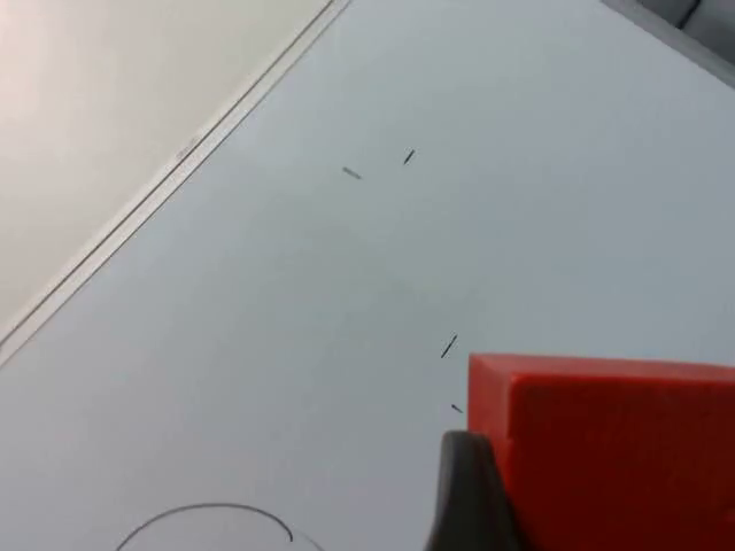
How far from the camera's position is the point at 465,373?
0.430 m

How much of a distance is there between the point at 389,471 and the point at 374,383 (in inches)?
2.04

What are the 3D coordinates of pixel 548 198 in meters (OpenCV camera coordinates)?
(0.121, -0.065, 0.467)

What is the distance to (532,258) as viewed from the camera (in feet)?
1.489

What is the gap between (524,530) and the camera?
0.315 feet

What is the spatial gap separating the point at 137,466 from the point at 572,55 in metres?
0.396

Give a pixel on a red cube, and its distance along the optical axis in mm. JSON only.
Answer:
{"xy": [608, 454], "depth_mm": 94}

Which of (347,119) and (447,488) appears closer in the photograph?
(447,488)

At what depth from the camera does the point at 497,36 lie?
0.499 metres

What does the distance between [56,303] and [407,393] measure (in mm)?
218

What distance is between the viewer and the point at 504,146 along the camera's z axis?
475mm

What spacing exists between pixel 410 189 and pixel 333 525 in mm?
215

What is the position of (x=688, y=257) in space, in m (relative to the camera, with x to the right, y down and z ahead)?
(0.211, -0.025, 0.462)

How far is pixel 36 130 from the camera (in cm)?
46.1

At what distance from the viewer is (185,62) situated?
1.588 feet

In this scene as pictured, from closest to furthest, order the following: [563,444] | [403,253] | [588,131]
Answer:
[563,444] < [403,253] < [588,131]

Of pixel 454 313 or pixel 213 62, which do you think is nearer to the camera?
pixel 454 313

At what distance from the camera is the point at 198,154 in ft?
1.510
